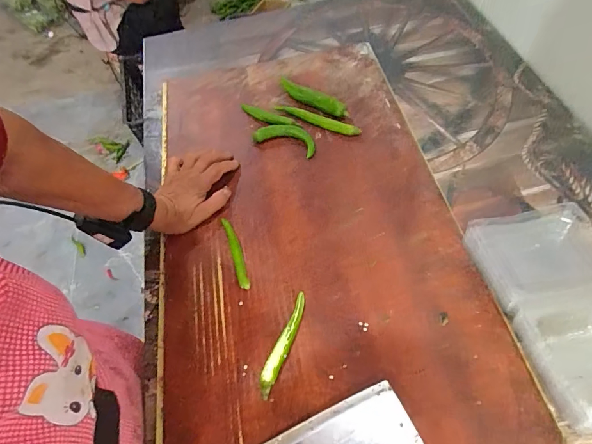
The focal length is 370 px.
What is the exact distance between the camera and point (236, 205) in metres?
0.545

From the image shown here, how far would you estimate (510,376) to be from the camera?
39.5cm

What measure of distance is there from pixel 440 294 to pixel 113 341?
41.3 cm

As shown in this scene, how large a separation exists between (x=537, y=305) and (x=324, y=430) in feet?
0.842

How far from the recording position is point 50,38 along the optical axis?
2.126 metres

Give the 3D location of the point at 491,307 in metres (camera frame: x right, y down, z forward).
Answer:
(0.230, 0.101, 0.437)

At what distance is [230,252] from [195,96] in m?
0.370

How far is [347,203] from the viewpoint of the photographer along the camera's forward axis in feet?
1.779

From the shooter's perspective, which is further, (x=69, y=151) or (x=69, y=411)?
(x=69, y=151)

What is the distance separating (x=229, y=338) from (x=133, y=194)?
0.680 feet

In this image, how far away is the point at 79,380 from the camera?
28.0 centimetres

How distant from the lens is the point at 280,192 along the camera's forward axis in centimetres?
56.2

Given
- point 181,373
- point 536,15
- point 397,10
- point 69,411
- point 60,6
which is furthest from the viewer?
point 60,6

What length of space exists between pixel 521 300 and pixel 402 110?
1.196ft

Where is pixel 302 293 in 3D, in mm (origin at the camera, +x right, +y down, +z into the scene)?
(8, 89, 463)

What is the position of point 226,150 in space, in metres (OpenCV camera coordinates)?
(-0.112, -0.115, 0.600)

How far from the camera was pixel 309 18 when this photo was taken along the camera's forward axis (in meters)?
0.786

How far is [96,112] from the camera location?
1.866 metres

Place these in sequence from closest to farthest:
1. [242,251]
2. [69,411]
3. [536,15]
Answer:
[69,411] → [242,251] → [536,15]

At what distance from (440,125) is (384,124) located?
0.094m

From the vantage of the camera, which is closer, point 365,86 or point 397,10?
point 365,86

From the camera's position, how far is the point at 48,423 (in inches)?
9.46

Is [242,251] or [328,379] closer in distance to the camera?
[328,379]
